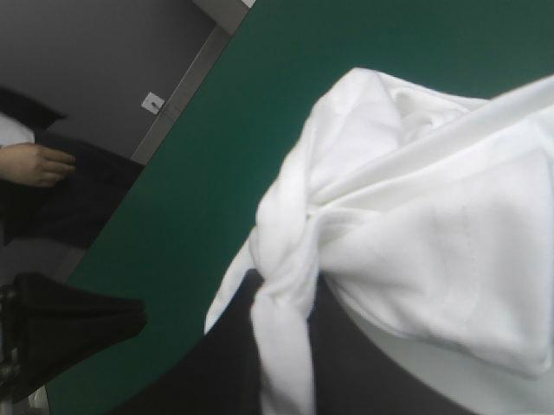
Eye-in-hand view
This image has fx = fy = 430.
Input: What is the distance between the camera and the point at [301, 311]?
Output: 9.5cm
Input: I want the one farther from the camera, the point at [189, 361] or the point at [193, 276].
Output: The point at [193, 276]
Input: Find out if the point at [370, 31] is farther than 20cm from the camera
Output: Yes
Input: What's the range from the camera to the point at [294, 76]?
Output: 51.9cm
